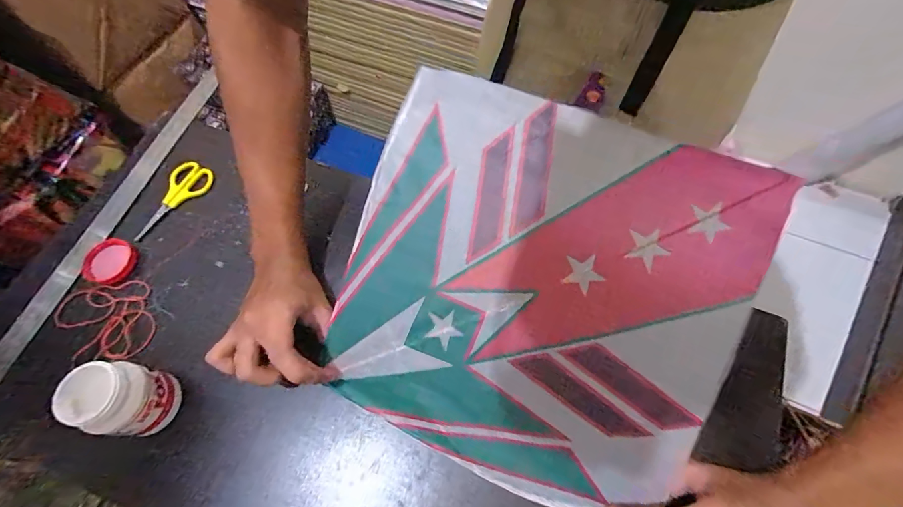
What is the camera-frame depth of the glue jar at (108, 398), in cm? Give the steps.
Edges: (51, 397), (182, 401)
Real size across the view ≈ 11.7 cm
Size in the image = sqrt((182 - 51)^2 + (401 - 397)^2) = 131 px
Focal length ≈ 410 px
Distance from the camera = focal length * real size / size in the image = 410 * 11.7 / 131 = 36.6 cm
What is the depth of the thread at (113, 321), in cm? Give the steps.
Edges: (53, 319), (156, 319)
Real size across the view ≈ 11.0 cm
Size in the image = 156 - 53 = 103 px
Distance from the camera = focal length * real size / size in the image = 410 * 11.0 / 103 = 43.8 cm
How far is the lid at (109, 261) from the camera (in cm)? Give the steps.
Edges: (83, 261), (137, 261)
Real size across the view ≈ 6.1 cm
Size in the image = 137 - 83 = 54 px
Distance from the camera = focal length * real size / size in the image = 410 * 6.1 / 54 = 46.3 cm
